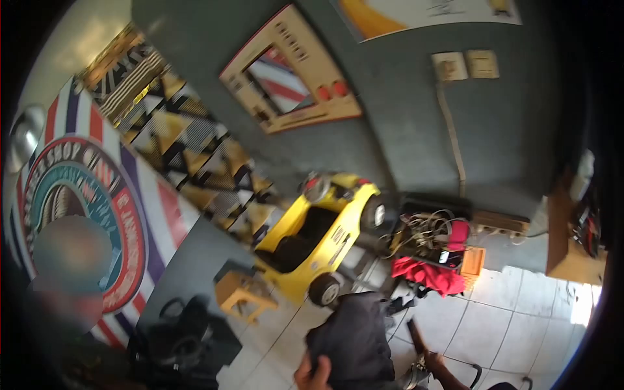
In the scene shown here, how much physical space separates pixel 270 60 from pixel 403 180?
1.902m

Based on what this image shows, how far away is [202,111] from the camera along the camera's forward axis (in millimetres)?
1403

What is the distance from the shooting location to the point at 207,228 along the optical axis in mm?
1501

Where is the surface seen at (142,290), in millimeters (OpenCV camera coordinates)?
(-1464, 798, 1159)

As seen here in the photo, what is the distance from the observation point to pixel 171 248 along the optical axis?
1.361 m

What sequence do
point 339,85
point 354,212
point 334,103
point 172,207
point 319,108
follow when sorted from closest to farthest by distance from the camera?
1. point 339,85
2. point 334,103
3. point 319,108
4. point 354,212
5. point 172,207

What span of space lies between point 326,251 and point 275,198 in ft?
4.506

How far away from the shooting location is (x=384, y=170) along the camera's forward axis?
34.04 inches

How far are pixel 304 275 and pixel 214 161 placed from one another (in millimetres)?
1334

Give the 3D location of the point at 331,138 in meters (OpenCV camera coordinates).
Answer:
(0.114, -0.301, 0.945)

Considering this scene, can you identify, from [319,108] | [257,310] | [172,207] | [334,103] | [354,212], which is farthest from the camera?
[257,310]

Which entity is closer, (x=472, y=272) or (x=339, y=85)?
(x=339, y=85)

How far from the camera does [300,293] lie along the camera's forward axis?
0.737m

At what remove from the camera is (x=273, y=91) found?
1890 millimetres

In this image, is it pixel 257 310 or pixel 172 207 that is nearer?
pixel 172 207

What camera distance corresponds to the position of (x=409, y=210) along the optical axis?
909 millimetres

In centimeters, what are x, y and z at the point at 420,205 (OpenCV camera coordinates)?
(54.5, 2.6, 85.9)

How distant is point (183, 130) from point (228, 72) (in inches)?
30.38

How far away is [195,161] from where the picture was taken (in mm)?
1517

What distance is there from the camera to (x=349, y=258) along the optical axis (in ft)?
4.861

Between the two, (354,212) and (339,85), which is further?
(354,212)

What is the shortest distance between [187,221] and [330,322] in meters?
1.588

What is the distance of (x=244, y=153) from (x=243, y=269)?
110.4cm
